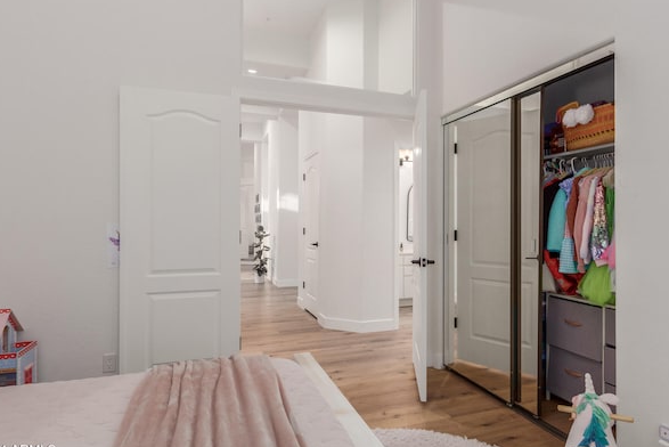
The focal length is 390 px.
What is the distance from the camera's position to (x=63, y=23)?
8.35 feet

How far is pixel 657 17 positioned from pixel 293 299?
5.50m

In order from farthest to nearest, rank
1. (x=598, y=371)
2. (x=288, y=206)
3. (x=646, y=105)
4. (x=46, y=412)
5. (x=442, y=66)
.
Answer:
(x=288, y=206)
(x=442, y=66)
(x=598, y=371)
(x=646, y=105)
(x=46, y=412)

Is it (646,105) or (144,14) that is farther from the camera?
(144,14)

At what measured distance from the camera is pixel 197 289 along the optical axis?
2.75 m

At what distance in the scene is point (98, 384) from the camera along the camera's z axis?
4.91 ft

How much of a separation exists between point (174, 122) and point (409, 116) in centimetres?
189

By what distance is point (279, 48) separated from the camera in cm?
331

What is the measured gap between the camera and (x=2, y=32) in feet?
8.03

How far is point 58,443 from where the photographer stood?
1.08 metres

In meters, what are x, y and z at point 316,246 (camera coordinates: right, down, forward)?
(-0.24, 0.31, 5.24)

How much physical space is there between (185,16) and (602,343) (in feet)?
11.2

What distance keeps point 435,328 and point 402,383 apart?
626 millimetres

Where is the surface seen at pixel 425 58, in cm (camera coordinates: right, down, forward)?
(79, -142, 342)

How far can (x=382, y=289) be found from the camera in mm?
4480

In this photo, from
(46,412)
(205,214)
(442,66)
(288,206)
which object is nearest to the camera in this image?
(46,412)

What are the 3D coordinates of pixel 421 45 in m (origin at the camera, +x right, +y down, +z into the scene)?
(0.75, -1.54, 3.41)

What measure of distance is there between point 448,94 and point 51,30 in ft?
9.27

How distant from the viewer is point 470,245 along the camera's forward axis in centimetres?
305

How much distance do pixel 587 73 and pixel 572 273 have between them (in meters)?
1.31

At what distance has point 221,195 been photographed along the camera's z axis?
2.82 m

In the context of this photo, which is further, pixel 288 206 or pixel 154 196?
pixel 288 206
